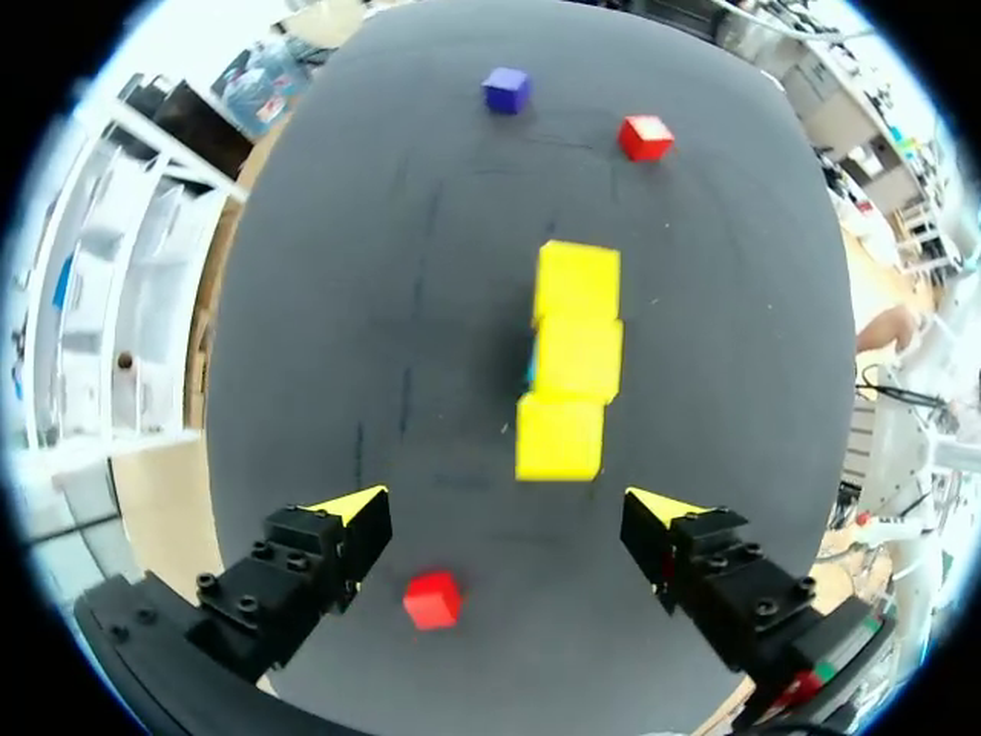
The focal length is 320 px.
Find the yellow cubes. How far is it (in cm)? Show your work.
Position in the image: (577, 359)
Edges: (534, 360), (621, 372)
Apparent size = sqrt((621 - 534)^2 + (372 - 360)^2) = 88 px
Actual size: about 3.4 cm
Distance from the camera = focal length * actual size / apparent size = 320 * 3.4 / 88 = 12.4 cm
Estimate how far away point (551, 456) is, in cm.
11.5
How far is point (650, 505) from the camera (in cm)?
9.0
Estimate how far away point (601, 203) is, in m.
0.208
